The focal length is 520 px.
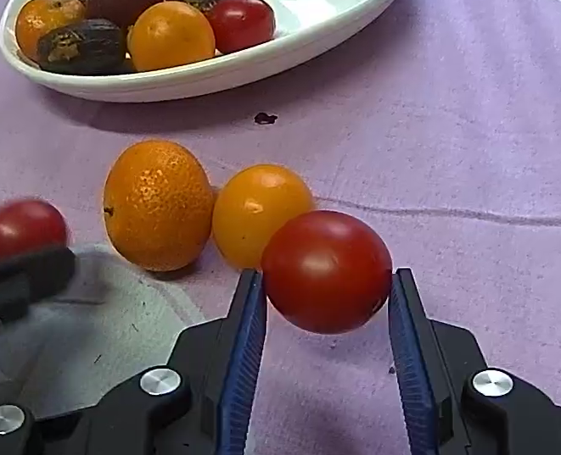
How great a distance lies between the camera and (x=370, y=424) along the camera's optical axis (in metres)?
0.143

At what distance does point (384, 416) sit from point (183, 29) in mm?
161

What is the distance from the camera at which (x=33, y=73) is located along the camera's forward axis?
0.213m

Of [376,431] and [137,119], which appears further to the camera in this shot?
[137,119]

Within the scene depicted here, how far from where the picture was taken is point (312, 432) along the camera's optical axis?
145 mm

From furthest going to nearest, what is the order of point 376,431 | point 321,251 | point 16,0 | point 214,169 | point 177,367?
point 16,0, point 214,169, point 376,431, point 321,251, point 177,367

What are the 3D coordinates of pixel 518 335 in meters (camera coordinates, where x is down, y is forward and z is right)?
(0.036, 0.149, 0.072)

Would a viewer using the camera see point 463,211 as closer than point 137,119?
Yes

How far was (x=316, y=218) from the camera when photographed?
0.123 m

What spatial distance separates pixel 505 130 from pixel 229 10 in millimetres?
130

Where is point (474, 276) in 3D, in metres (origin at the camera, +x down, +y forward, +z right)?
(0.017, 0.163, 0.063)

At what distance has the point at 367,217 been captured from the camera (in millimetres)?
186

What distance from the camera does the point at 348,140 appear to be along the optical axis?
0.207 metres

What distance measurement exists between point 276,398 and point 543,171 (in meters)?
0.127

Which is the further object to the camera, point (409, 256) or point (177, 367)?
point (409, 256)

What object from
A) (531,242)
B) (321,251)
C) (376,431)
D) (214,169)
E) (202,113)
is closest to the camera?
(321,251)

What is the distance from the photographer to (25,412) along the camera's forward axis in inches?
2.89

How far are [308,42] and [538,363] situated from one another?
145 millimetres

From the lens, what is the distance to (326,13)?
254mm

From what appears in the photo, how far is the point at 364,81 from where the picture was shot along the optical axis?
0.742 ft

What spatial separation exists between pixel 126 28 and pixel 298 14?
0.294 ft

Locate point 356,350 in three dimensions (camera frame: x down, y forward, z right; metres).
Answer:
(0.038, 0.157, 0.022)
